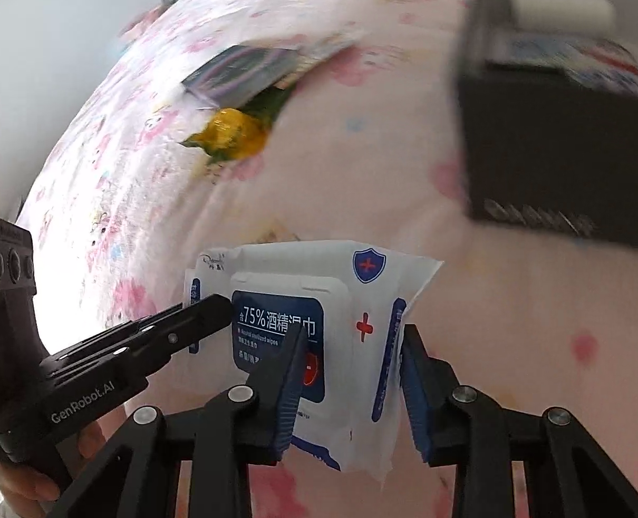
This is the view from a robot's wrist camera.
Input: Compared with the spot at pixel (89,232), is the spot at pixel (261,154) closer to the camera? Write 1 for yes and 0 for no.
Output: 1
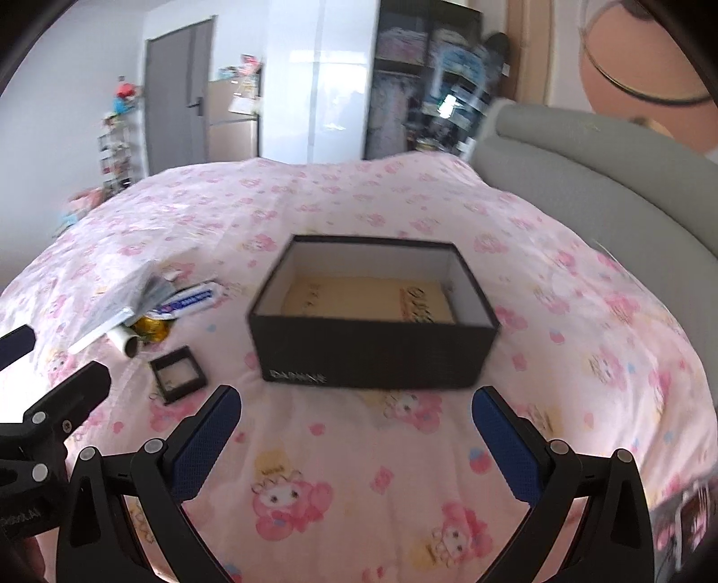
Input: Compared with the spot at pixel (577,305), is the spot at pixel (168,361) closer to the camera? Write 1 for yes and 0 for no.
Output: 1
